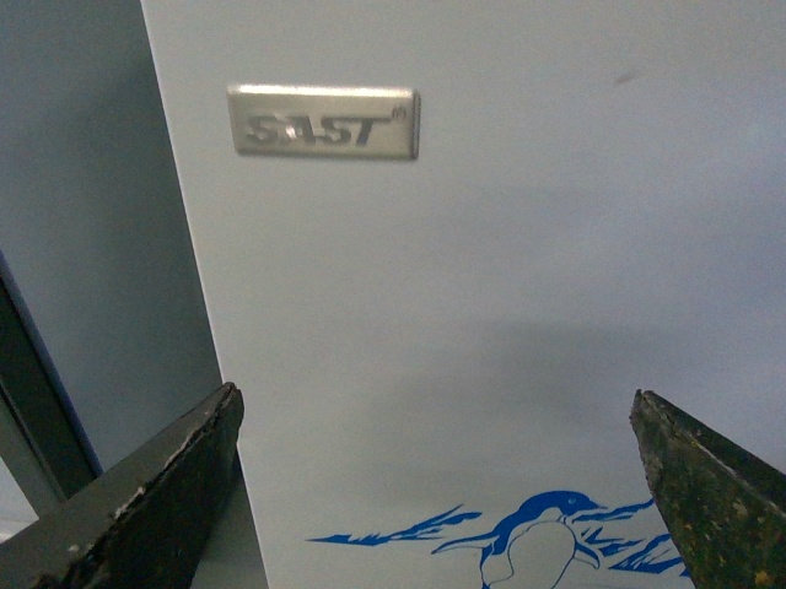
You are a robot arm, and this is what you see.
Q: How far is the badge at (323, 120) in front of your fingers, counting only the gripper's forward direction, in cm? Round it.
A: 10 cm
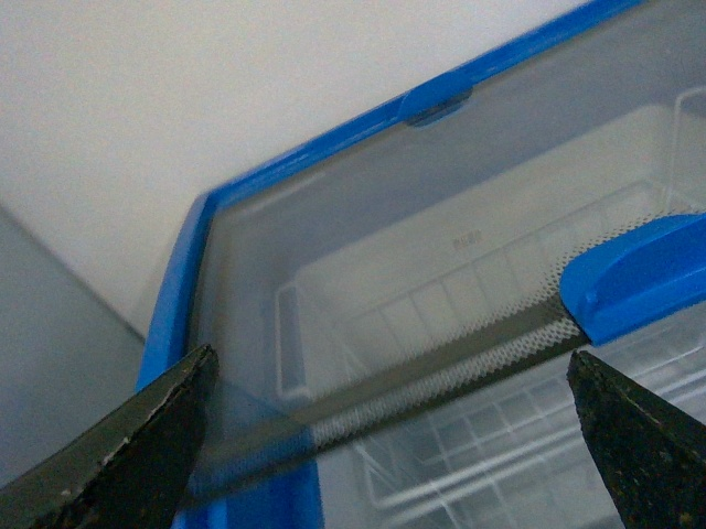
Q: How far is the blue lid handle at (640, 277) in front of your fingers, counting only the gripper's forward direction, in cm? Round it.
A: 7 cm
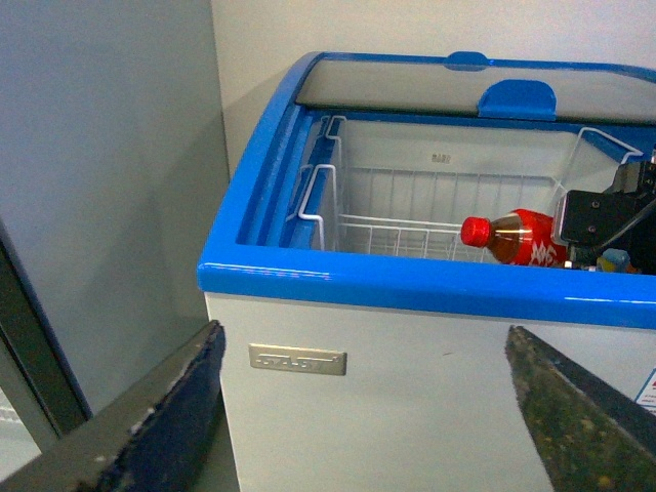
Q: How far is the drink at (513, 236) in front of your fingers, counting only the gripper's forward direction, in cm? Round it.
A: 25 cm
